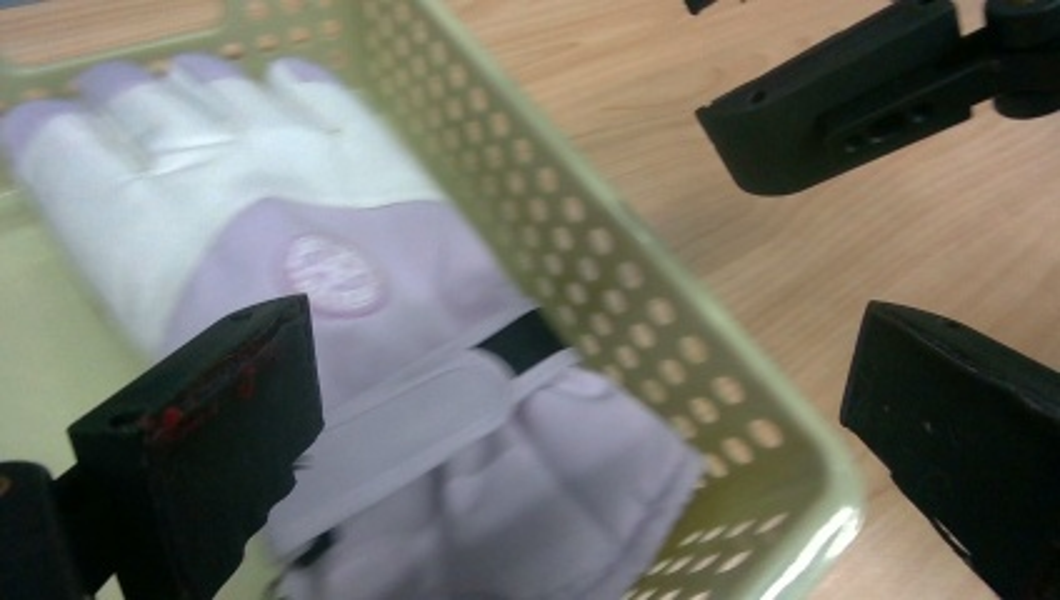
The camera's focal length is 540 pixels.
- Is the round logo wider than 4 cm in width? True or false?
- False
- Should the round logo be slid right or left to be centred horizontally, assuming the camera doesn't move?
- Right
